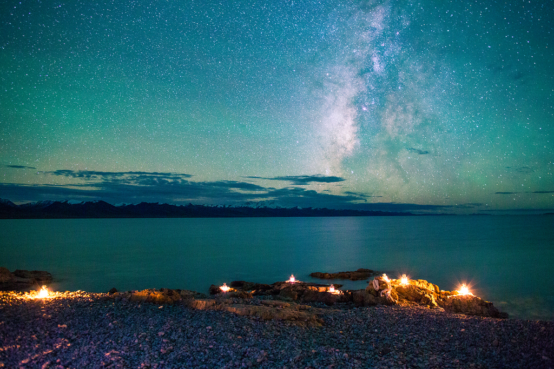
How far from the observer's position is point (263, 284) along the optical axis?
2062 centimetres

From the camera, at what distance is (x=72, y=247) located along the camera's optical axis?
1871 inches

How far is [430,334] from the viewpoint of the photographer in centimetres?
875

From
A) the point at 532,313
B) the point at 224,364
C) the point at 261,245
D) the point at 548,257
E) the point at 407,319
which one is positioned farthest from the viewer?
the point at 261,245

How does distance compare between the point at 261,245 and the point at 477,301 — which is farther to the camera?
the point at 261,245

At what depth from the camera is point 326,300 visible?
1492 cm

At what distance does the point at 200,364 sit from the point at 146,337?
211 cm

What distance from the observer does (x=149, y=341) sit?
770 cm

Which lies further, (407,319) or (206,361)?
(407,319)

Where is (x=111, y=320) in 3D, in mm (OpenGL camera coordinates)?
(-5090, -4182, -9227)

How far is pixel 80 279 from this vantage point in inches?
984

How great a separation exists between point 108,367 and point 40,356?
1.80 meters

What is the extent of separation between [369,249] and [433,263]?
13.1 metres

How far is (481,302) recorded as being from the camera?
13.1 meters

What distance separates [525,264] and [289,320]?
122 ft

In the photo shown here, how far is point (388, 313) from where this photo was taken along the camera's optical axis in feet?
37.2

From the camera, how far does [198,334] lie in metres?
8.20

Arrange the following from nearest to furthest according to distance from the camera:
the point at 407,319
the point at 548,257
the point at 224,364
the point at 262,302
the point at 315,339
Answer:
the point at 224,364, the point at 315,339, the point at 407,319, the point at 262,302, the point at 548,257

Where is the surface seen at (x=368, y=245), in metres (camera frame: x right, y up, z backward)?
(16.25, -10.83, -53.09)

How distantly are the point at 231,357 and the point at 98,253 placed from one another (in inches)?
1673

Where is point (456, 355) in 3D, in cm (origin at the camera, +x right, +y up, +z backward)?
(436, -417, -728)

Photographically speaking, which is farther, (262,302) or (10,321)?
(262,302)

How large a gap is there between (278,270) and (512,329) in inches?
929
